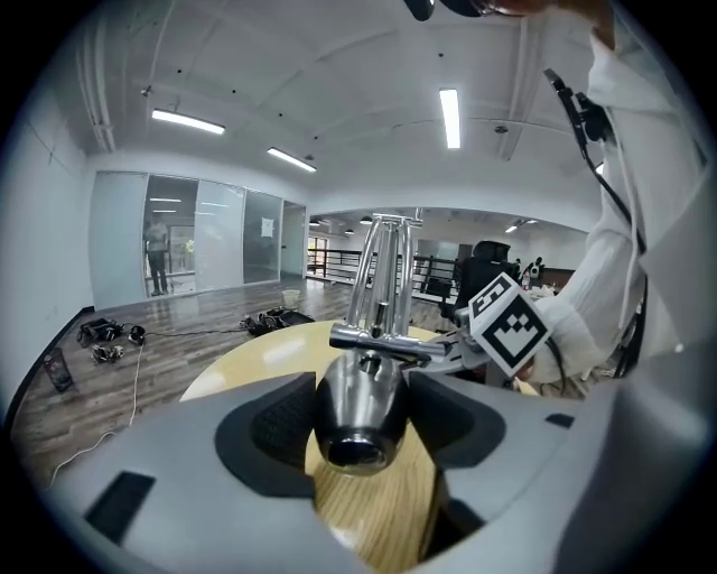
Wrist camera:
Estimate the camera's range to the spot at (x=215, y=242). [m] 3.01 meters
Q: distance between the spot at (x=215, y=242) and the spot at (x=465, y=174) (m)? 5.70 meters
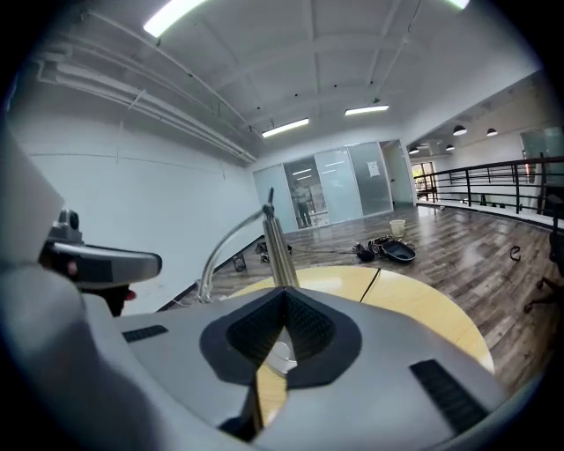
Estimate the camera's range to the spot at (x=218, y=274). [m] 2.41 meters
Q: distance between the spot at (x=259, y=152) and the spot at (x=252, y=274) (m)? 4.15 meters
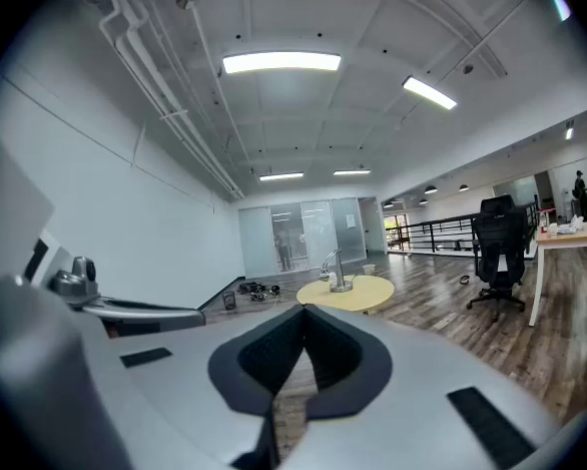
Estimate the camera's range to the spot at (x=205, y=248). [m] 3.19 meters
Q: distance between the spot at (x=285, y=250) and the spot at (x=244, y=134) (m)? 3.75 meters
